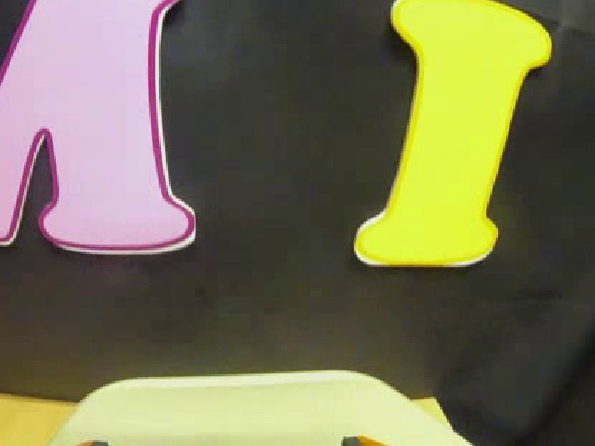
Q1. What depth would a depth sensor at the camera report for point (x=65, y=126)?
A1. ~34.5 cm.

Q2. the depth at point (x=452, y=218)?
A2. ~43.8 cm.

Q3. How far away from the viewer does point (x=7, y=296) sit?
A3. ~42.2 cm.

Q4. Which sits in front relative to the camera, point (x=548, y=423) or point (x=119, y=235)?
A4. Point (x=119, y=235).

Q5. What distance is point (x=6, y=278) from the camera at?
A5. ~41.0 cm.

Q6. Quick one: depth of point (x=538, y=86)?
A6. ~38.3 cm.

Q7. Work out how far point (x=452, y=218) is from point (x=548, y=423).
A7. ~46.9 cm.

